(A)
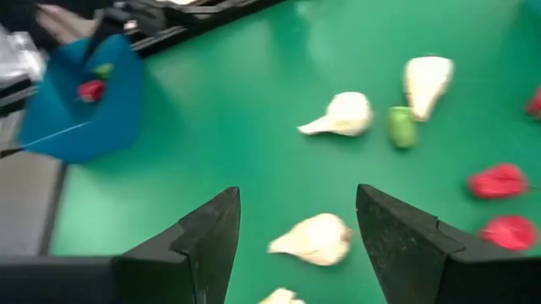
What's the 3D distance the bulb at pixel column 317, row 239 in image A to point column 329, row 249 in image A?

1.2 cm

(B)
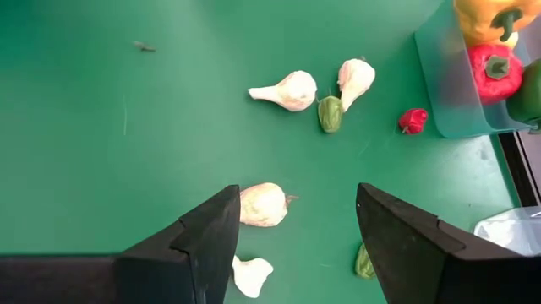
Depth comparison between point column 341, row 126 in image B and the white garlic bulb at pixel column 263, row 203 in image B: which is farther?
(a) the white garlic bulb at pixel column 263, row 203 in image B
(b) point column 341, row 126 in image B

(b)

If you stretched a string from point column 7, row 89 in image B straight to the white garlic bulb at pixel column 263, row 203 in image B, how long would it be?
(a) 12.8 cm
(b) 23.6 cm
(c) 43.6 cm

(b)

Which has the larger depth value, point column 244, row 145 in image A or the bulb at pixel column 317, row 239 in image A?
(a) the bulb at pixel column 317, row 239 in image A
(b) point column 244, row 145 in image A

(b)

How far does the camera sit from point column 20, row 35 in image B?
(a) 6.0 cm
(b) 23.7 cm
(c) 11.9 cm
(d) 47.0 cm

(b)

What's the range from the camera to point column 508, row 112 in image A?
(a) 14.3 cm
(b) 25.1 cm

(b)

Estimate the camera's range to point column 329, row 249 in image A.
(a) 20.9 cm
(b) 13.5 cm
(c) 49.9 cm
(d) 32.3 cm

(a)

